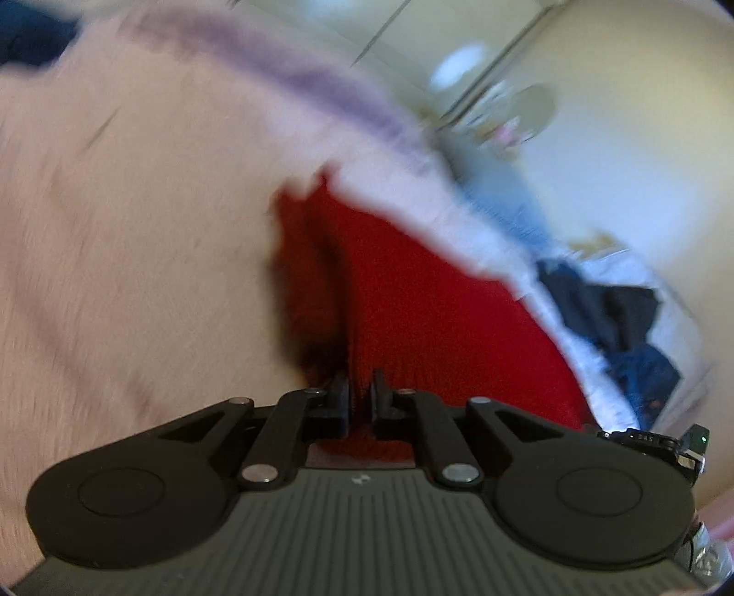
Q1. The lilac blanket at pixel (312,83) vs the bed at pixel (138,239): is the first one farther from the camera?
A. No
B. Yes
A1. B. Yes

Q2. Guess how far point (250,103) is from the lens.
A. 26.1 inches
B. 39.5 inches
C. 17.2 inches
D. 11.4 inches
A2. C. 17.2 inches

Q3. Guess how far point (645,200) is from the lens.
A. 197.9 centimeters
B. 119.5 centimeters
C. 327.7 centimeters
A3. B. 119.5 centimeters

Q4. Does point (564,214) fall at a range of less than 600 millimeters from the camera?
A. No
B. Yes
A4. A. No

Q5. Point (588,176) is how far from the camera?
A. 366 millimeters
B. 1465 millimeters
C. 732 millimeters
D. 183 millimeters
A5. B. 1465 millimeters

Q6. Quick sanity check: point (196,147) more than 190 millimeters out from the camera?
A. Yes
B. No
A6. A. Yes

